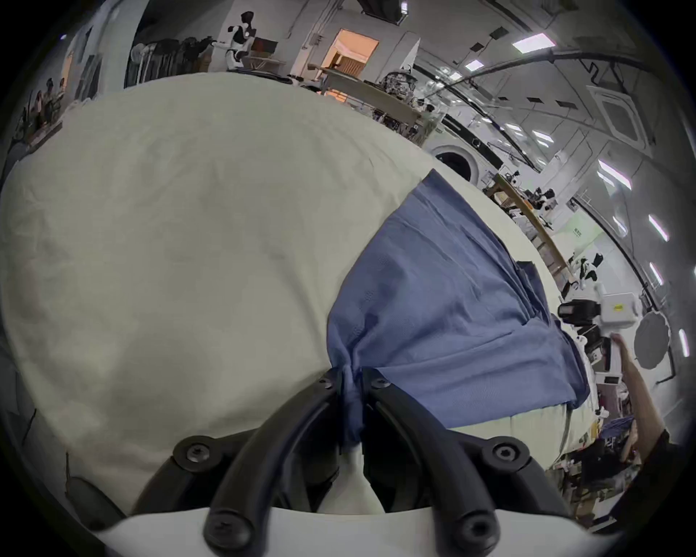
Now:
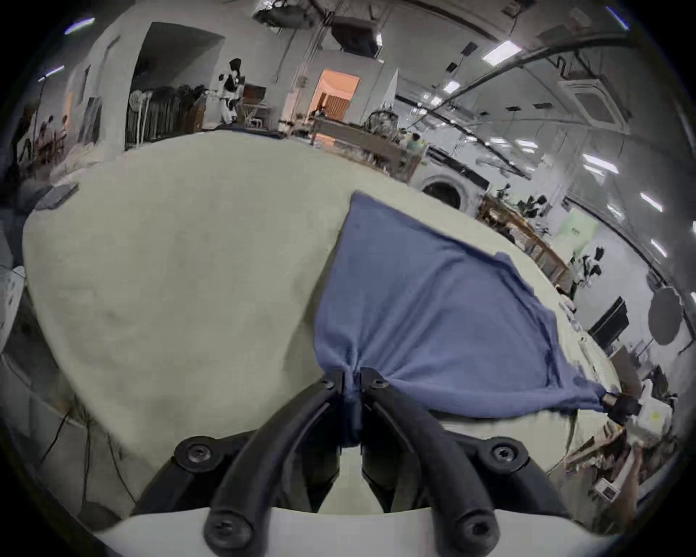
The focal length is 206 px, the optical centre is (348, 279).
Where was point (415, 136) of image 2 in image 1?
[430, 107]
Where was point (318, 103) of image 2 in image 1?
[332, 61]
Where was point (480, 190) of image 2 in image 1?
[492, 169]
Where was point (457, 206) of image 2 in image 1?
[468, 180]
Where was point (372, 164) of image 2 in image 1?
[382, 125]
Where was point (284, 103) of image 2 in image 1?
[295, 58]
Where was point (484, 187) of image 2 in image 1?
[496, 167]
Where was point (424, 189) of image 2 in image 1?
[437, 158]
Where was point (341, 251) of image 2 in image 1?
moved
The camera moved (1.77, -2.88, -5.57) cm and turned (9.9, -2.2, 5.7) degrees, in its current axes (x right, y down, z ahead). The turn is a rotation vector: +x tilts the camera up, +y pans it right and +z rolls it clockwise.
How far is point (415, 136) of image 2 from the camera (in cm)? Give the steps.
In image 1: (430, 107)
Lens distortion: too large to triangulate
Depth by eye ~ 462.4 cm
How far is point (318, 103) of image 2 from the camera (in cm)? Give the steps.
In image 1: (332, 61)
Lens distortion: too large to triangulate
Depth by eye ~ 456.5 cm
